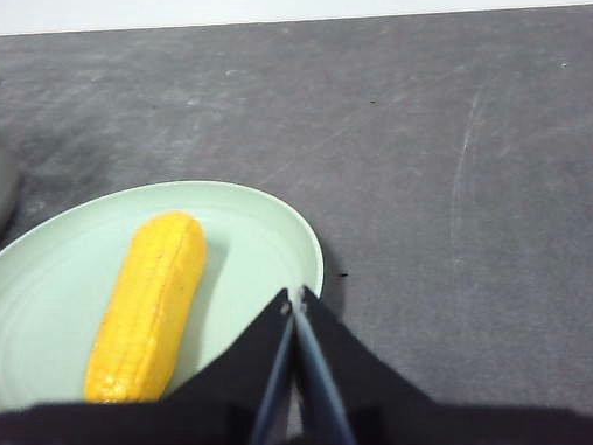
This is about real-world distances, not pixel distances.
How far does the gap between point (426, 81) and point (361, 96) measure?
0.072 m

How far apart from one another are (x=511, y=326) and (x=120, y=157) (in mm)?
346

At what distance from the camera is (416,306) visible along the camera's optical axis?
290 millimetres

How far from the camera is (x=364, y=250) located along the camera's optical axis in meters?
0.332

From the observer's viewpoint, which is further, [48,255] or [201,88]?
[201,88]

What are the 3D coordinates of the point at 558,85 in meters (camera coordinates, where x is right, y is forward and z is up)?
(0.246, 0.492, 0.129)

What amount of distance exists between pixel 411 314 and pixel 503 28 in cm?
49.5

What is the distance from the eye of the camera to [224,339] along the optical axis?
10.96 inches

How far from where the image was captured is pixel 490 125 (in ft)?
1.461

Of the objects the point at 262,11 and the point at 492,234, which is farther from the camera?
the point at 262,11

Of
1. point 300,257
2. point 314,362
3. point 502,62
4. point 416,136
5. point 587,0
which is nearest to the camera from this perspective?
point 314,362

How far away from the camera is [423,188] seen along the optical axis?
0.379 meters

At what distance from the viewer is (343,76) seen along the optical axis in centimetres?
56.8

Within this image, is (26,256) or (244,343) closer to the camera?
(244,343)

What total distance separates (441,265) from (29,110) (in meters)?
0.484

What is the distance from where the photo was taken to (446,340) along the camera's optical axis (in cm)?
27.0

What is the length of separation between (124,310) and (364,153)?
9.61 inches

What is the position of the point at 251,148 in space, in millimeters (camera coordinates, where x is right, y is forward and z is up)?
(-39, 456, 64)

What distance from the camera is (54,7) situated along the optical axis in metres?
0.806

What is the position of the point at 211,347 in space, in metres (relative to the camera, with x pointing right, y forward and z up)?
(-0.044, 0.275, -0.064)

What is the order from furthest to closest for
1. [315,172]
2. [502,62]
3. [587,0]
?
[587,0] → [502,62] → [315,172]

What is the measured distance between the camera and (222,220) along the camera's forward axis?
1.161 feet

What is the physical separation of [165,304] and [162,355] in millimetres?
26
